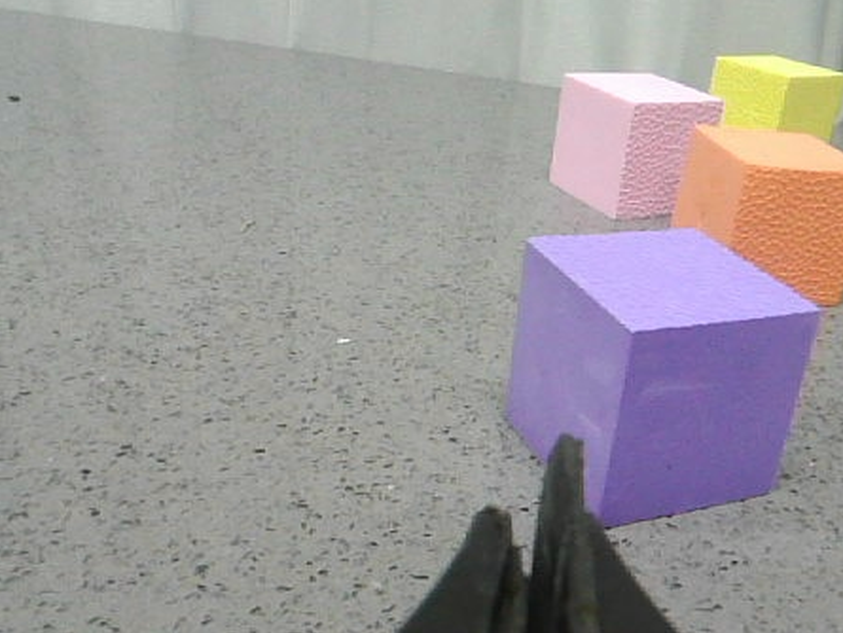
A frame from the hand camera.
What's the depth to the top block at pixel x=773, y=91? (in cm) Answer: 58.0 cm, roughly.
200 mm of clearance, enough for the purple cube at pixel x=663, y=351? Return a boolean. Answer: True
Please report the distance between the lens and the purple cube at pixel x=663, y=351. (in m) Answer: The depth is 0.225 m.
